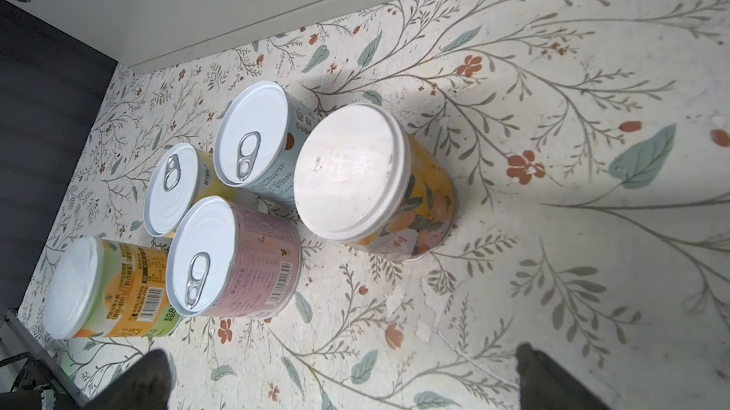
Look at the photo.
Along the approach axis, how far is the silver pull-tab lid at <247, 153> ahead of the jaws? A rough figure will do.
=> About 6 in
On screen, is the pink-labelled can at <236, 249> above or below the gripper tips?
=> Above
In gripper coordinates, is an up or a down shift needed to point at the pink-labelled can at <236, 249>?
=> Down
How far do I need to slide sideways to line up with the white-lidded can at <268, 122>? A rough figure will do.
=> Left 2 in
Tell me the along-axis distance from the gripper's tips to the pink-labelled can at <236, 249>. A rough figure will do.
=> About 4 in
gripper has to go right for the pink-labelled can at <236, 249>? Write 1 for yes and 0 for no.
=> 0
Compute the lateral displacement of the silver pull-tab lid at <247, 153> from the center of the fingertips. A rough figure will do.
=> Left 3 in
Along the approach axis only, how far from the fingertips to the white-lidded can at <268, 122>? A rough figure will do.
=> About 7 in
